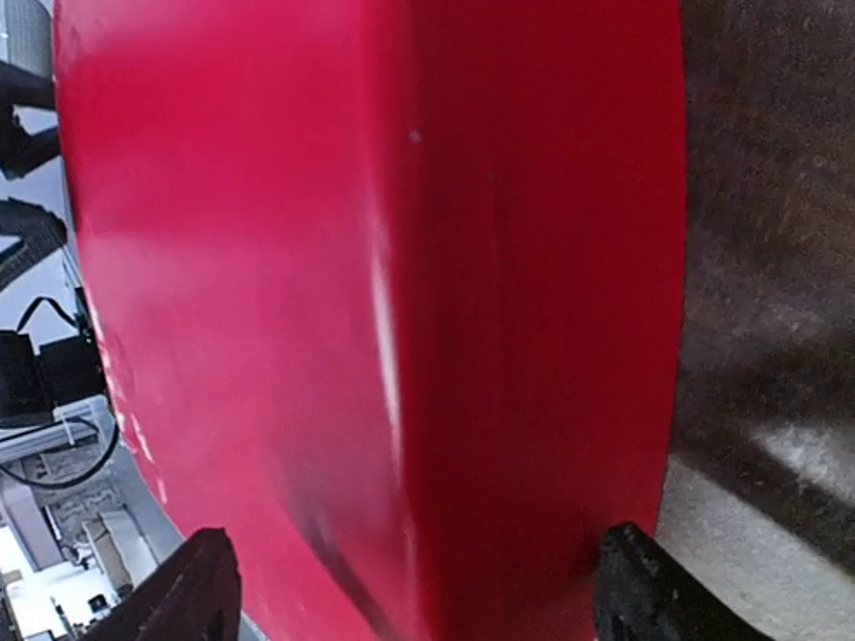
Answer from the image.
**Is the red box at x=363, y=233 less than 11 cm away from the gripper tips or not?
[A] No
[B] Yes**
[B] Yes

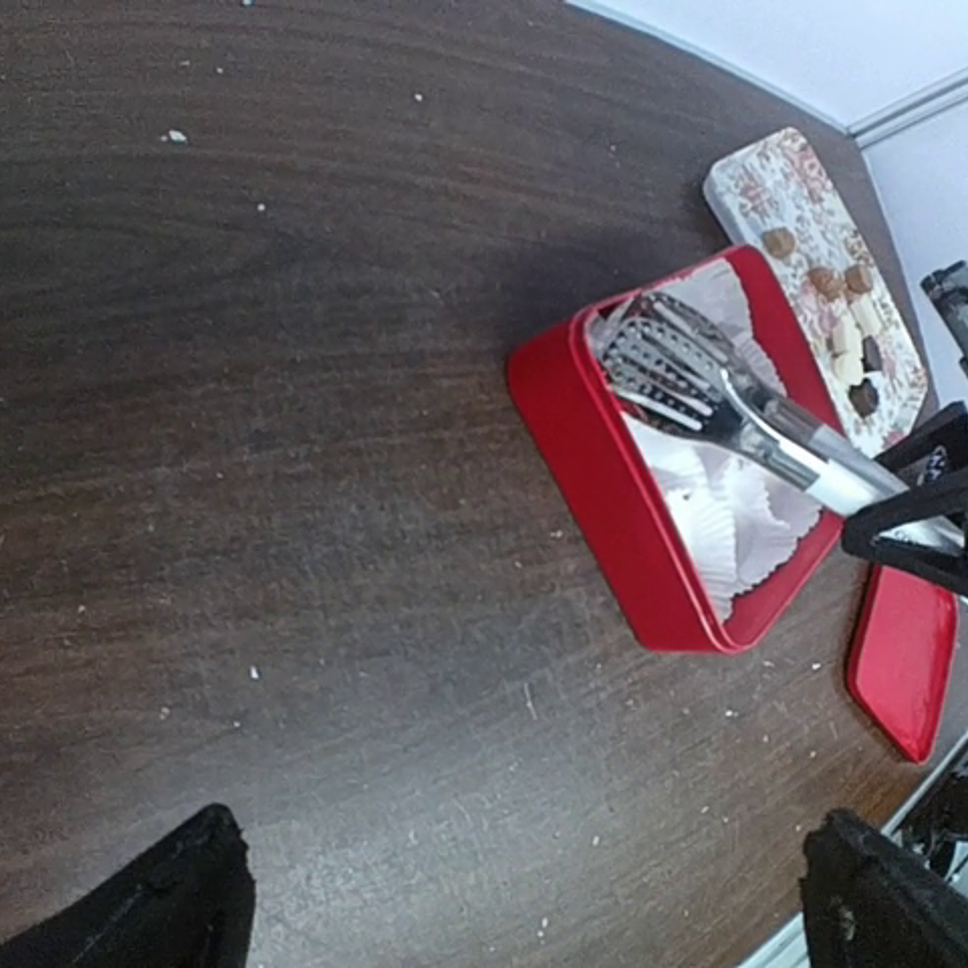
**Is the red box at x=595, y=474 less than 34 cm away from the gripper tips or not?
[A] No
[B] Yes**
[B] Yes

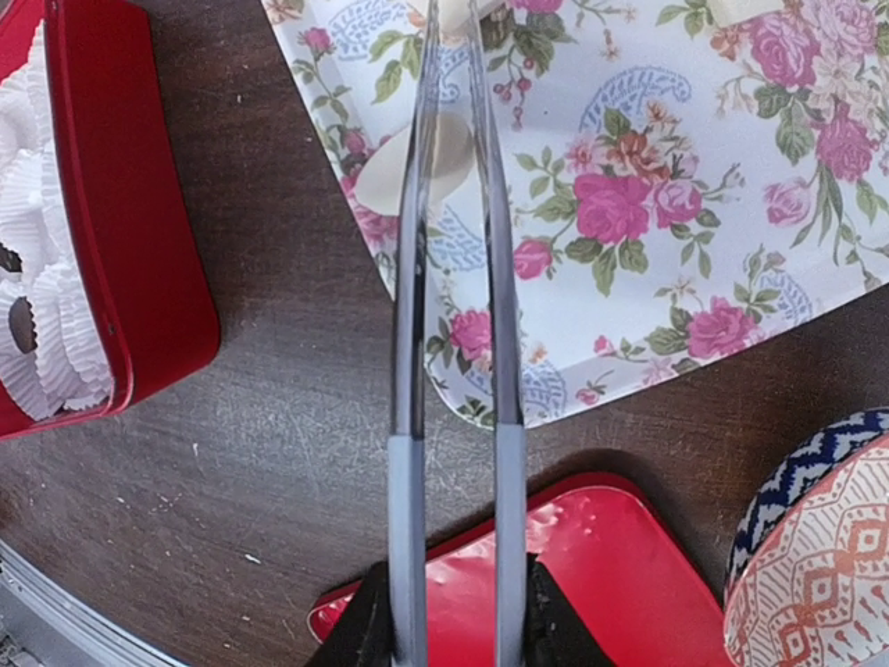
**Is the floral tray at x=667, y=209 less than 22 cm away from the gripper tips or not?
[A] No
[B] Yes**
[B] Yes

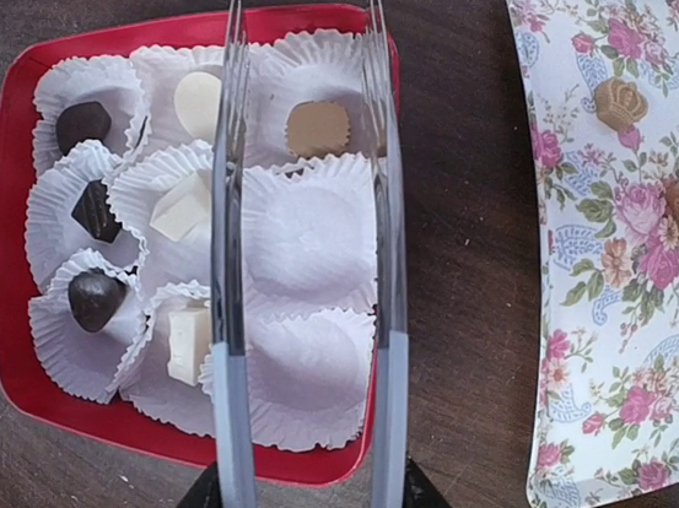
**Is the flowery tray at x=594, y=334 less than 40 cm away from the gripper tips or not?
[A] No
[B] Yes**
[B] Yes

